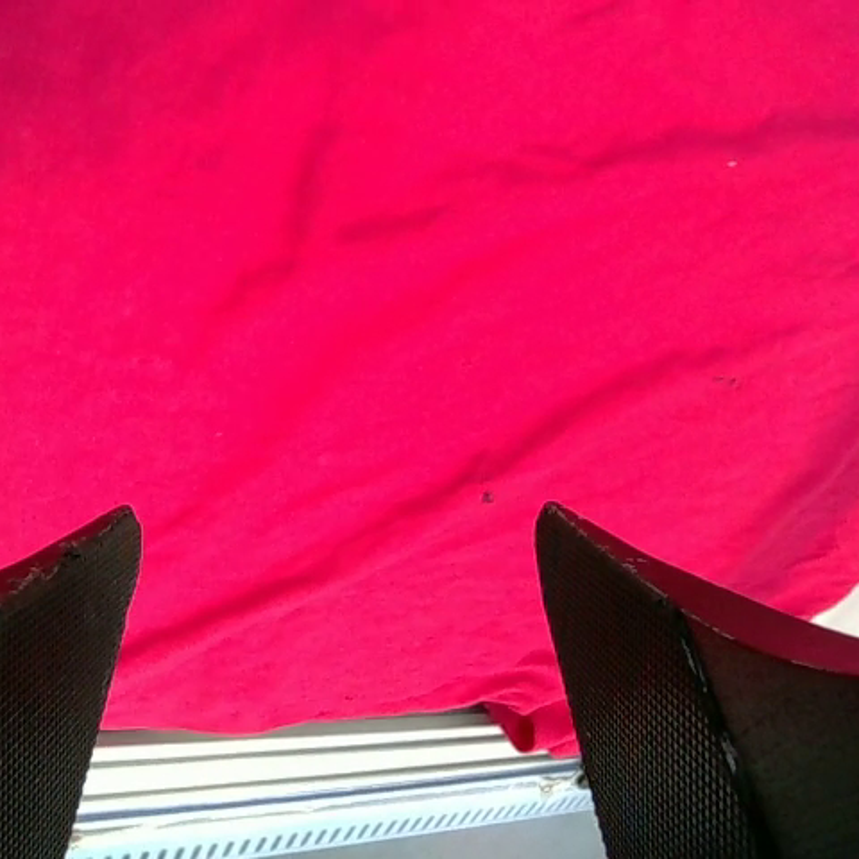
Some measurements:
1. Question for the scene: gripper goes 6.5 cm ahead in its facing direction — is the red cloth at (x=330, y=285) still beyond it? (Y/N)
Y
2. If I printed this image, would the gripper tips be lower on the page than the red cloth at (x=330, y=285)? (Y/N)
Y
